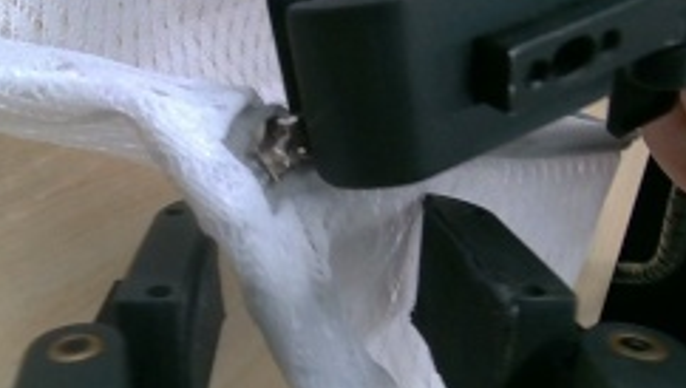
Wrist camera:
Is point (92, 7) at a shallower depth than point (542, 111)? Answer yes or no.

no

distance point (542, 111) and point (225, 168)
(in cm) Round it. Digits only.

4

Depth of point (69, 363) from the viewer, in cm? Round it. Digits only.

6

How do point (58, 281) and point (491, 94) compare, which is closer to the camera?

point (491, 94)

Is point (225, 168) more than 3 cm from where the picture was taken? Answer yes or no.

yes

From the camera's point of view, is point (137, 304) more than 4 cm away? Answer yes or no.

yes

